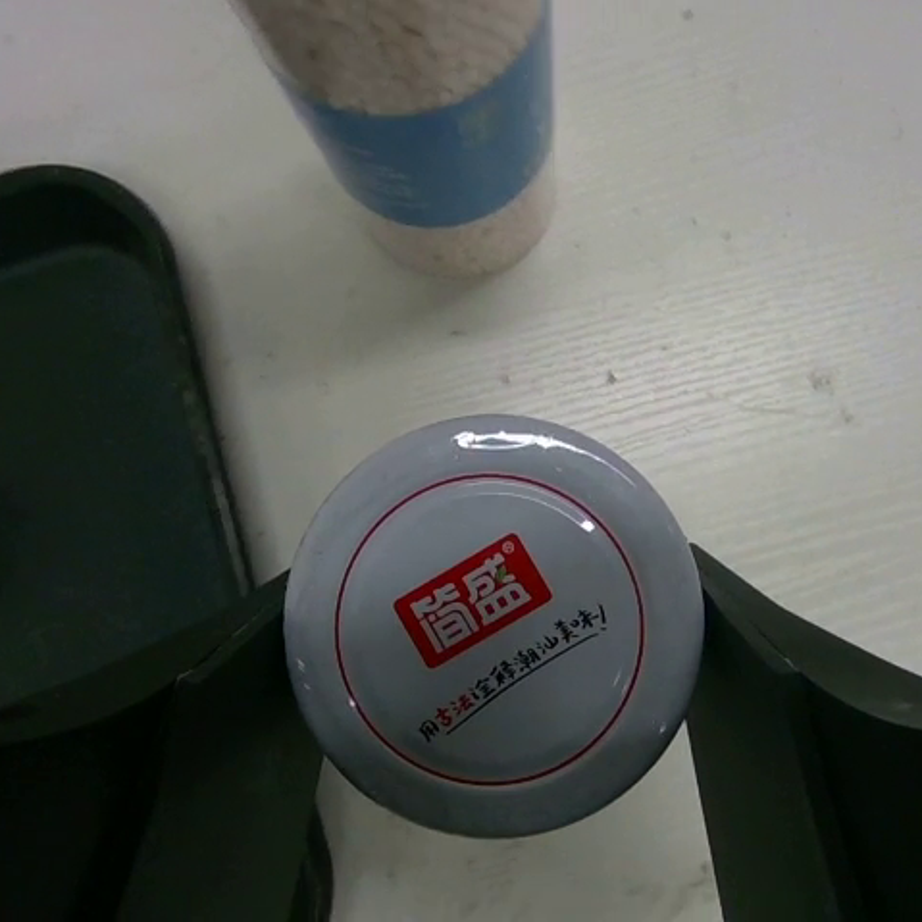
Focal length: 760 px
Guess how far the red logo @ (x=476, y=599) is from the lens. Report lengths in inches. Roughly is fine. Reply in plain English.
The red logo @ (x=476, y=599) has a depth from the camera of 4 inches.
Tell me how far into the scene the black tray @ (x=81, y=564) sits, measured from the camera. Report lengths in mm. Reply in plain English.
The camera is separated from the black tray @ (x=81, y=564) by 223 millimetres.
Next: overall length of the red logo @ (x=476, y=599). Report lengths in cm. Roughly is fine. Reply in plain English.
Taking its longest dimension, the red logo @ (x=476, y=599) measures about 2 centimetres.
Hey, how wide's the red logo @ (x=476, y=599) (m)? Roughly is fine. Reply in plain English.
Edge to edge, the red logo @ (x=476, y=599) spans 0.01 metres.
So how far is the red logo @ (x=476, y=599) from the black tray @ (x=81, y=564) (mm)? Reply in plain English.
In the real scene, the red logo @ (x=476, y=599) and the black tray @ (x=81, y=564) are separated by 174 millimetres, point to point.
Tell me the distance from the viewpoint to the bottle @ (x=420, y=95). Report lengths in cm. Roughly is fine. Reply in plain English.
In this image, the depth of the bottle @ (x=420, y=95) is roughly 13 centimetres.
